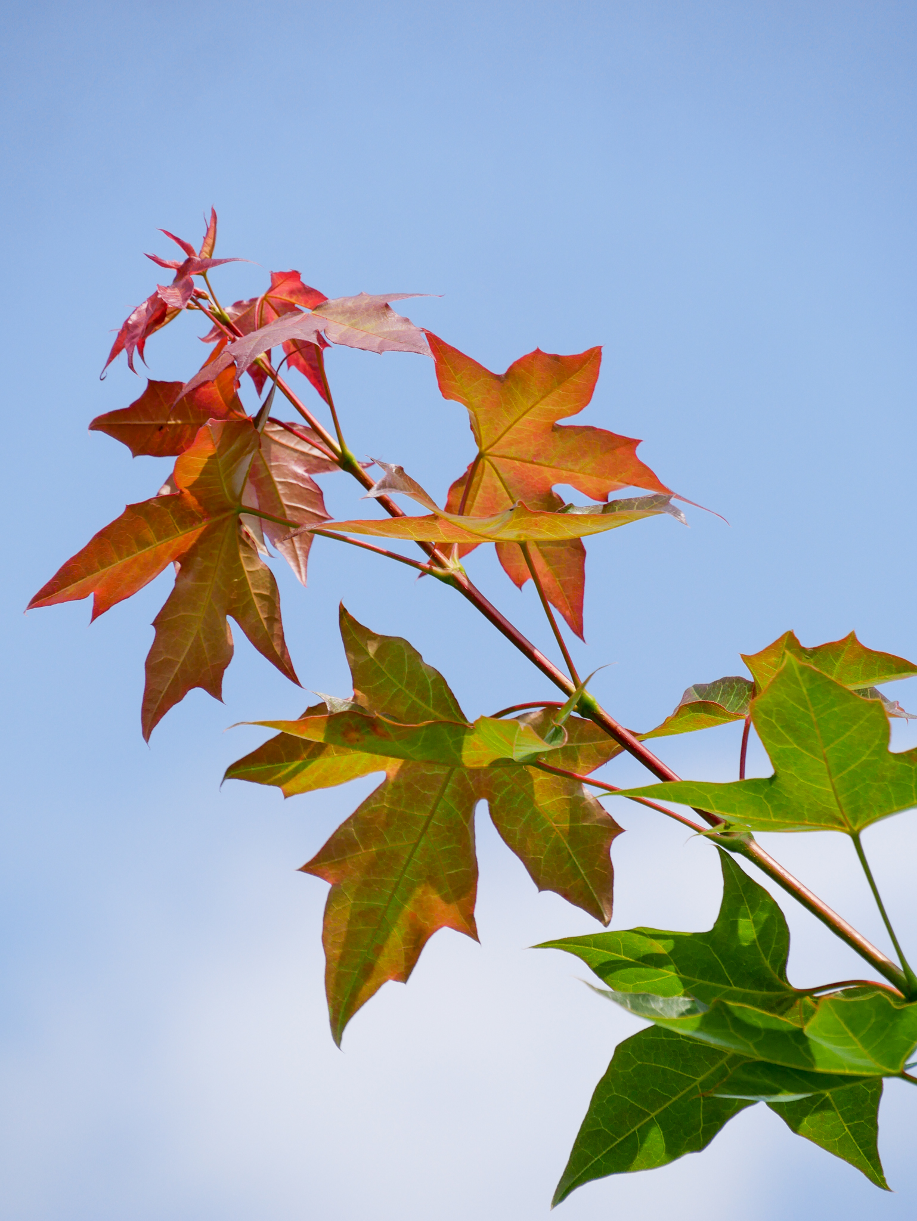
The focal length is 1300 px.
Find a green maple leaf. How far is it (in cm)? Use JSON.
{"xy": [431, 809], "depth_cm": 33.8}
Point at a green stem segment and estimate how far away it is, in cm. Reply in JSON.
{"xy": [548, 612], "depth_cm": 32.3}
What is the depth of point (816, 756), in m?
0.27
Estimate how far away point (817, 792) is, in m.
0.28
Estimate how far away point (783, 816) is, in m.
0.28
